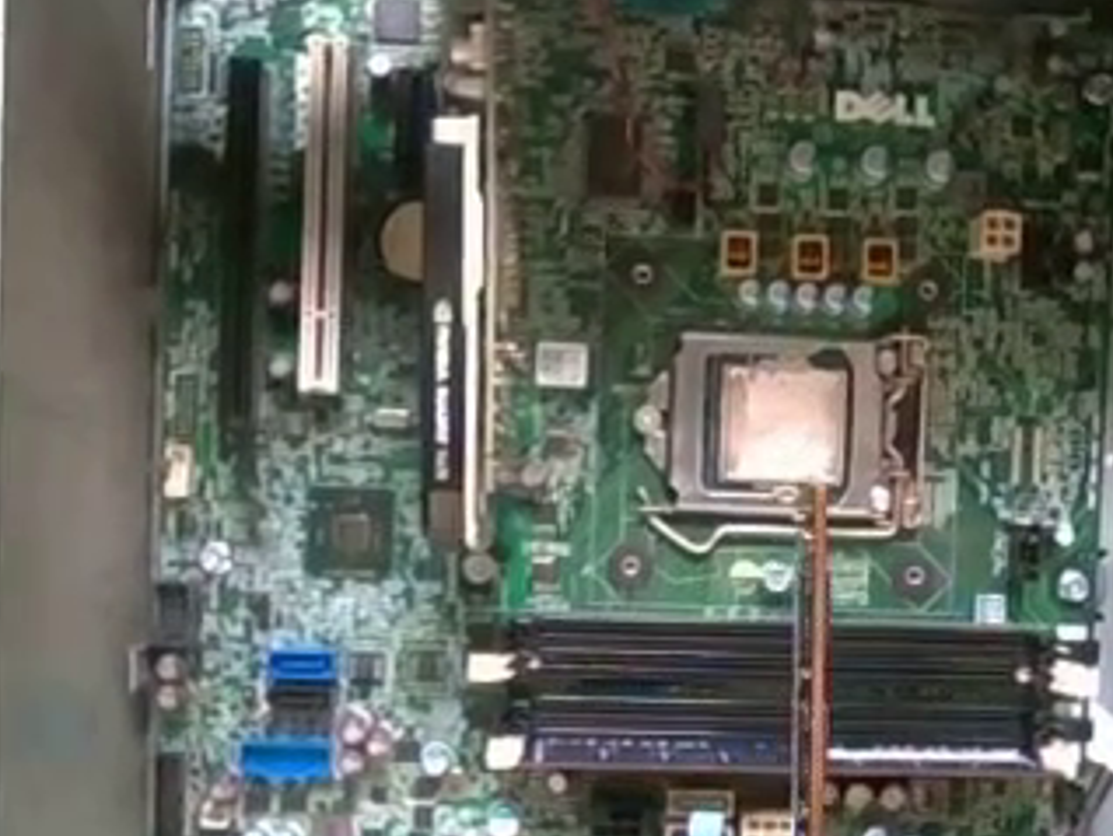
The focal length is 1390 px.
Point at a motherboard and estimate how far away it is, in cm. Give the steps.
Location: (572, 257)
Edge pixels: (163, 373), (1108, 387)
Span in pixels = sqrt((1108 - 163)^2 + (387 - 373)^2) = 945 px
True span: about 24.5 cm
Depth = focal length * true span / span in pixels = 1390 * 24.5 / 945 = 36.0 cm
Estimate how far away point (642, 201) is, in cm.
35.6
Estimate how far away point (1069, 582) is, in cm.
37.0
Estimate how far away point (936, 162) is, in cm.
35.4
